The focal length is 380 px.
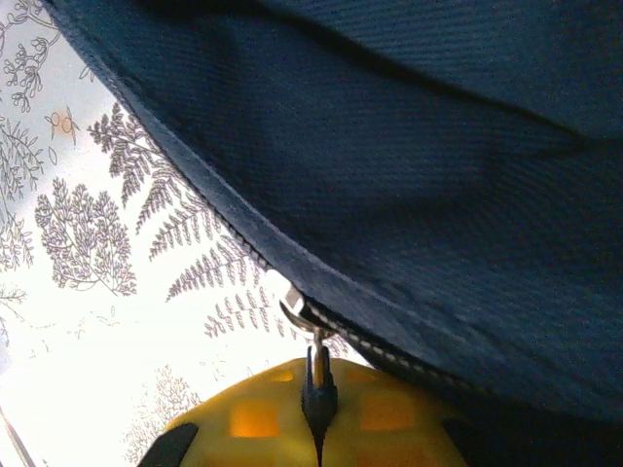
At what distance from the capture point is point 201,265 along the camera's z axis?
141 mm

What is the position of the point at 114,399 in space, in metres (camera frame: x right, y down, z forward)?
(-0.090, 0.075, 0.170)

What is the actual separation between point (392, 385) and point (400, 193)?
0.042 metres

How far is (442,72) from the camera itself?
94mm

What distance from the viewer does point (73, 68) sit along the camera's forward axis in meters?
0.165

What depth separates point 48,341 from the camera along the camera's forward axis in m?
0.189

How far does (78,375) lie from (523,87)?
213 millimetres

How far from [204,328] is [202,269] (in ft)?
0.074

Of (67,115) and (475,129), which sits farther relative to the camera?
(67,115)

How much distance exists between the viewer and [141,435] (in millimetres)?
163

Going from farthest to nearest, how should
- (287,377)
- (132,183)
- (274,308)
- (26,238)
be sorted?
1. (26,238)
2. (132,183)
3. (274,308)
4. (287,377)

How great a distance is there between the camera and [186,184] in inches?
5.56

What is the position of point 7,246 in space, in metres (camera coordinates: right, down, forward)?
(-0.162, 0.007, 0.198)

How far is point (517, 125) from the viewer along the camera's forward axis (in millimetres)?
89

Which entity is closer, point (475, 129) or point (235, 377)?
point (475, 129)

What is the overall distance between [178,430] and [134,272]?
0.364ft

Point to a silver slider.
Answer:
(300,313)

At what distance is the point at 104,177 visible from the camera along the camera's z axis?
0.161m
